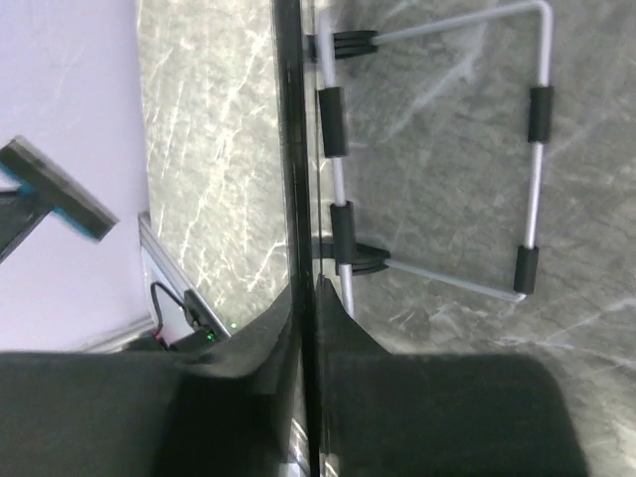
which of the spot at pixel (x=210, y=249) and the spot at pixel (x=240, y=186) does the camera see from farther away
the spot at pixel (x=210, y=249)
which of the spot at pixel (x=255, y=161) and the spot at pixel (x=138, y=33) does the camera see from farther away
the spot at pixel (x=138, y=33)
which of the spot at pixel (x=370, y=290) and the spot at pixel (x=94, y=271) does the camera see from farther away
the spot at pixel (x=94, y=271)
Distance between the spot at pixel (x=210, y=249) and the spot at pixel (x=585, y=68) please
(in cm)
46.6 centimetres
